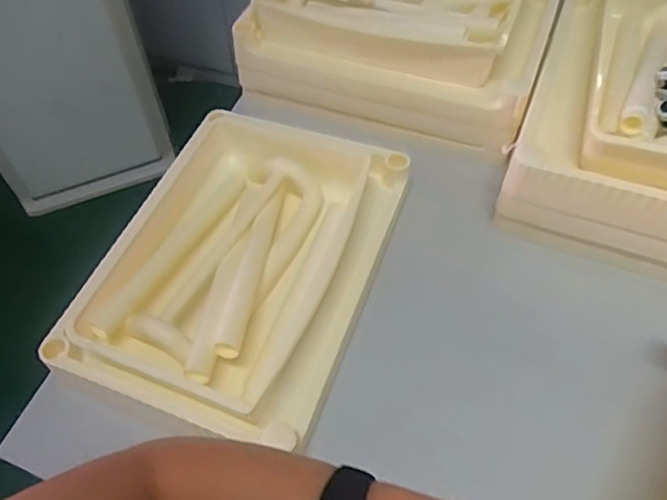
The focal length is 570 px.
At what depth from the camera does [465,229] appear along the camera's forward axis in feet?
2.77

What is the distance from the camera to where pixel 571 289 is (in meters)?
0.82

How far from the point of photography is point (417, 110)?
879 millimetres

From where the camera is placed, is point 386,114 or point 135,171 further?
point 135,171

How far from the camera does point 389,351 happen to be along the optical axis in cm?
84.9

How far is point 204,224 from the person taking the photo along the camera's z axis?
2.583 ft

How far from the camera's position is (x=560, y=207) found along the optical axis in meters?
0.76

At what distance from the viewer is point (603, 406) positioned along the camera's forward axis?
2.649 feet

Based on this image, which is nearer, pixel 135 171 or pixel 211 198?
pixel 211 198

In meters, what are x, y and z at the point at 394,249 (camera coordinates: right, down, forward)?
(0.087, -0.001, 0.844)

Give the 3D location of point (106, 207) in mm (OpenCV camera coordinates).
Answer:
(-795, -147, 1952)

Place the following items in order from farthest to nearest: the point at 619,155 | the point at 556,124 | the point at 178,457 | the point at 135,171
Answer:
1. the point at 135,171
2. the point at 556,124
3. the point at 619,155
4. the point at 178,457

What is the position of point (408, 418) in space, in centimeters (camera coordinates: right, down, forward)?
(10.8, 24.7, 84.9)

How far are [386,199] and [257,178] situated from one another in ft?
0.62

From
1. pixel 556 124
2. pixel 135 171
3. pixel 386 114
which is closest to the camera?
pixel 556 124

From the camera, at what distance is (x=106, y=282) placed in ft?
2.23

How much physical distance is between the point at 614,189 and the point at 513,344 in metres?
0.26

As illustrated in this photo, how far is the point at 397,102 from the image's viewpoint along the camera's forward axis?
0.89 meters

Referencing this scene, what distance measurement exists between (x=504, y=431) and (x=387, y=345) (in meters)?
0.20

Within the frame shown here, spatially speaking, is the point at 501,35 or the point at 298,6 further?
the point at 298,6

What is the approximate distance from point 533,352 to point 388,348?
203mm

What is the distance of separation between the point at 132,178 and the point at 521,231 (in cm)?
151.2

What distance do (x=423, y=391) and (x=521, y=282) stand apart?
0.688 feet
